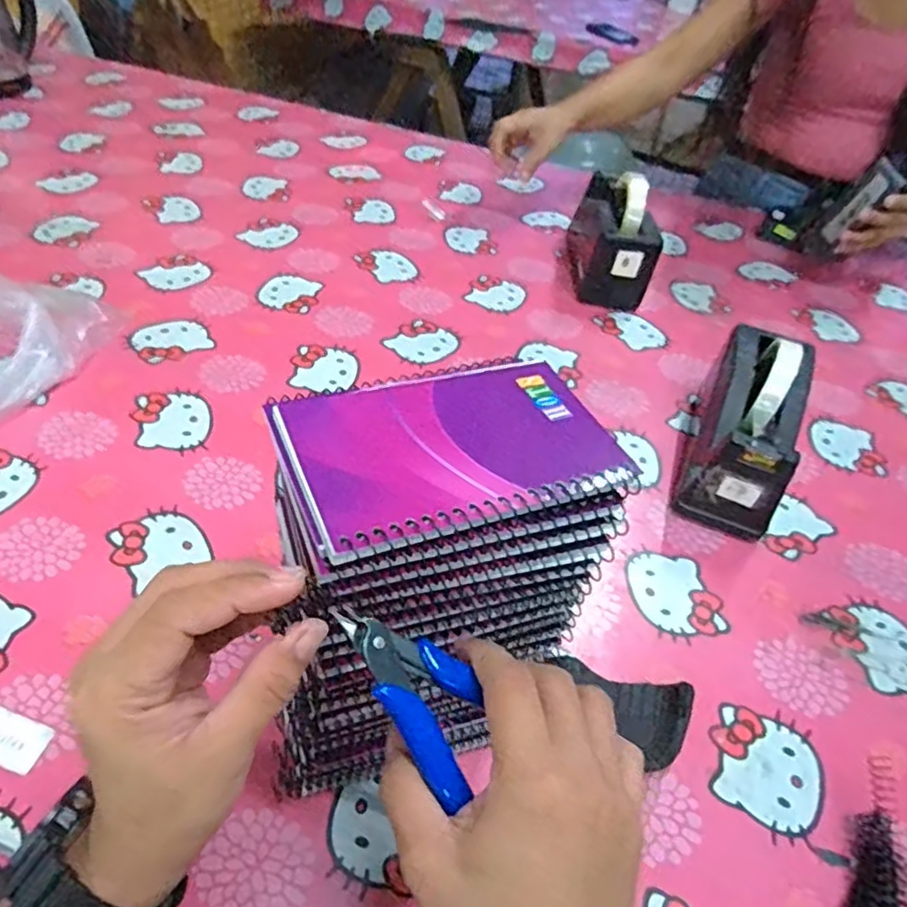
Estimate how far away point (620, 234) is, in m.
0.815
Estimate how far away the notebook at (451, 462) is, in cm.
26.7
